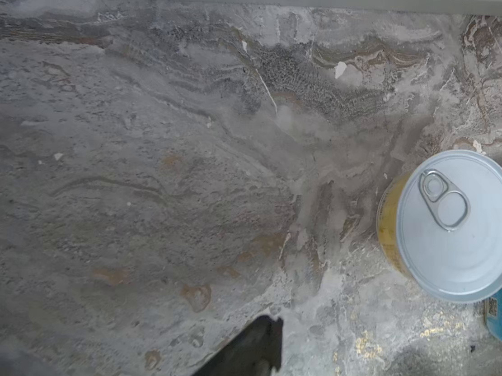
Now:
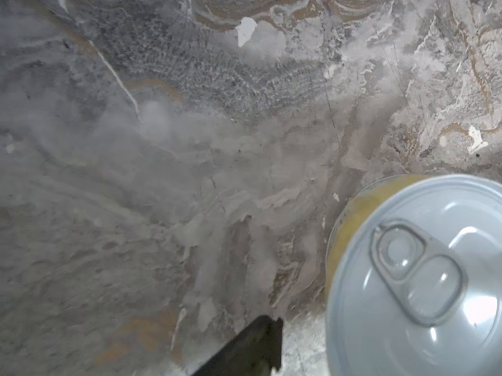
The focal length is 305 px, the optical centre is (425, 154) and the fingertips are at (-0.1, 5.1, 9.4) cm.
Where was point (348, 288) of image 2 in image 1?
[406, 201]
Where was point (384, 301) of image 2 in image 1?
[425, 212]
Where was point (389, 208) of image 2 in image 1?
[429, 164]
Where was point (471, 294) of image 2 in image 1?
[472, 217]
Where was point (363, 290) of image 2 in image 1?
[414, 204]
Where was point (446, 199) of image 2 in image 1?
[460, 164]
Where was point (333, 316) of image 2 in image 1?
[399, 216]
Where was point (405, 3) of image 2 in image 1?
[435, 59]
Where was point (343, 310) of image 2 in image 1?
[403, 213]
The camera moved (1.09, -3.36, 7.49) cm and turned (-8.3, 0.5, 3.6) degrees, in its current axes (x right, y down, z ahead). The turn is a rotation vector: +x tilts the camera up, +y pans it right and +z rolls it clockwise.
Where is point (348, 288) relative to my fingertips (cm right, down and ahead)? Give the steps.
Match in image 1: (406, 201)
Lens distortion: small
With the camera's turn undone = (406, 201) rotated by (8.3, -0.5, -3.6) degrees = (405, 158)
Shift in y = 158 − 288 = -130 px
Pixels from centre = 158 − 154 = 4 px
Depth = (focal length × move down − pixels from centre × move ahead) / shift = (305 × (-3.36) − 4 × 7.49) / (-130) = (-1024.8 − 29.96) / (-130) = -1054.76 / (-130) = 8.1 cm
Right of the camera ≈ -2.0 cm
Down from the camera ≈ 3.3 cm
Offset = (right, down, depth) − fingertips = (-2.0, 3.3, 8.1) − (-0.1, 5.1, 9.4) = (-1.9, -1.8, -1.3) cm
If I closed now, would that point be between the fingertips? no
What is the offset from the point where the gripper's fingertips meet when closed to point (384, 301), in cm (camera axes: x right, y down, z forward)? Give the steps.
Match in image 1: (425, 212)
Lens distortion: small
With the camera's turn undone = (425, 212) rotated by (8.3, -0.5, -3.6) degrees = (425, 167)
Shift in y = 167 − 301 = -134 px
Pixels from centre = 167 − 154 = 13 px
Depth = (focal length × move down − pixels from centre × move ahead) / shift = (305 × (-3.36) − 13 × 7.49) / (-134) = (-1024.8 − 97.37) / (-134) = -1122.17 / (-134) = 8.4 cm
Right of the camera ≈ -1.1 cm
Down from the camera ≈ 3.7 cm
Offset = (right, down, depth) − fingertips = (-1.1, 3.7, 8.4) − (-0.1, 5.1, 9.4) = (-1.0, -1.4, -1.0) cm
If I closed now, would that point be between the fingertips? maybe
